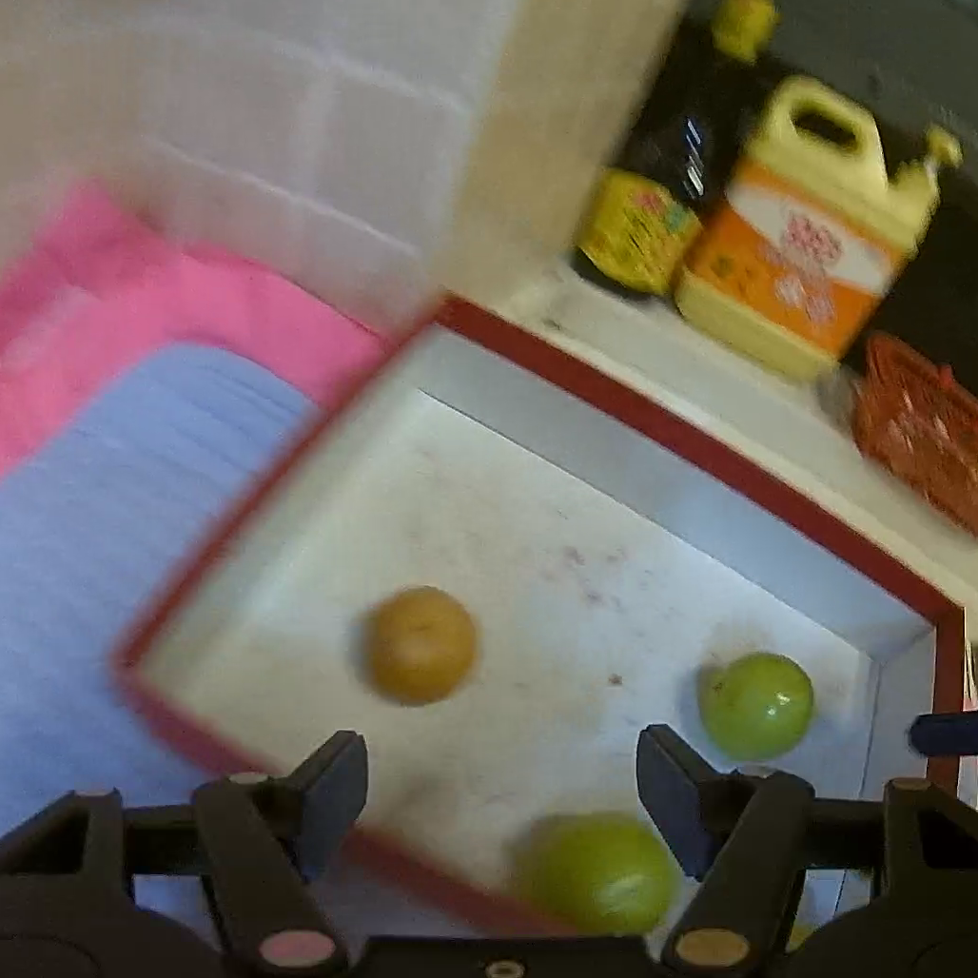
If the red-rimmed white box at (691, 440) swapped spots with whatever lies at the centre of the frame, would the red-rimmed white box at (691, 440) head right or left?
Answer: Left
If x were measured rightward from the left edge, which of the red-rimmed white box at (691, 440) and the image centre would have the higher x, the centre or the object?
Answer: The object
